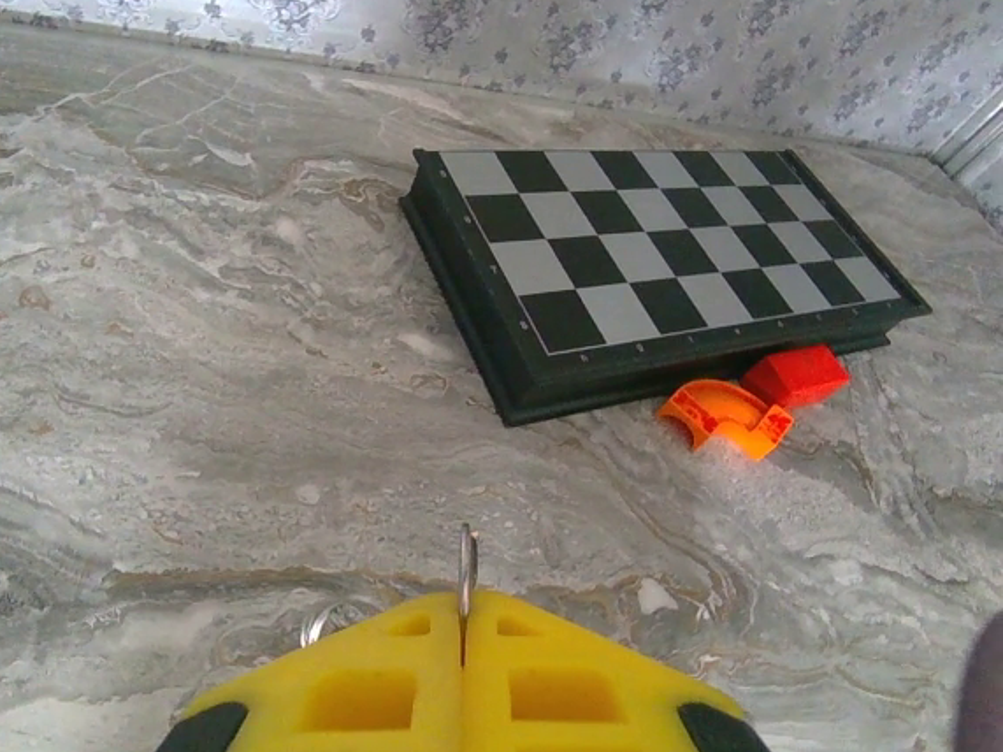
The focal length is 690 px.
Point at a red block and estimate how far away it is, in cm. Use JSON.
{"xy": [805, 375], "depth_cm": 43.6}
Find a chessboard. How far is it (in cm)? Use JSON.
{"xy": [610, 276], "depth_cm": 41.4}
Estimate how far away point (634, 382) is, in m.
0.409
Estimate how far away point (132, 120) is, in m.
0.427
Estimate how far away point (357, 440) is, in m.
0.346
